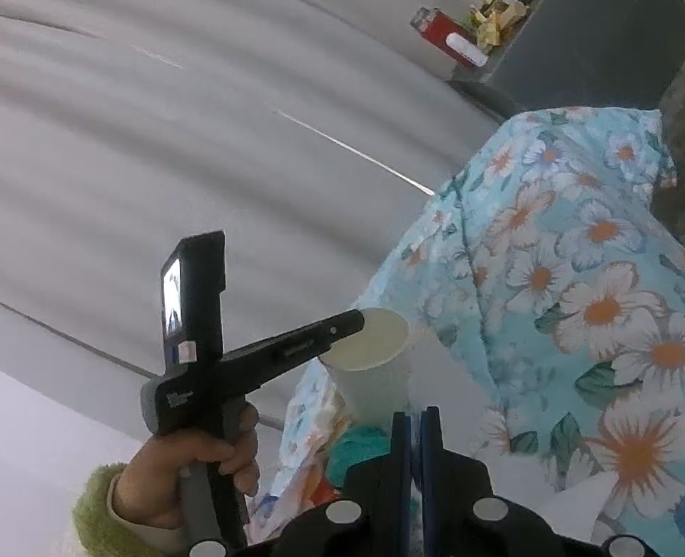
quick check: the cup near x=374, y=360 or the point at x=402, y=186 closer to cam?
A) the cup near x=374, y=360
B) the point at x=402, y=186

A

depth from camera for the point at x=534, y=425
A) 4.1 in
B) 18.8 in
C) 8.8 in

C

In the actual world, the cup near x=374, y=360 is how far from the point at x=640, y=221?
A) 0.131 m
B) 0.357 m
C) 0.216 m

C

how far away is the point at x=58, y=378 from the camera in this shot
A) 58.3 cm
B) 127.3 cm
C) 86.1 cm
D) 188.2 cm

B

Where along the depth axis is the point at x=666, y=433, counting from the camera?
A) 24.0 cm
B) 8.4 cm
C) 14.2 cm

C

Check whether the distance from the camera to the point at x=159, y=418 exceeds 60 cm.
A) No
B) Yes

A

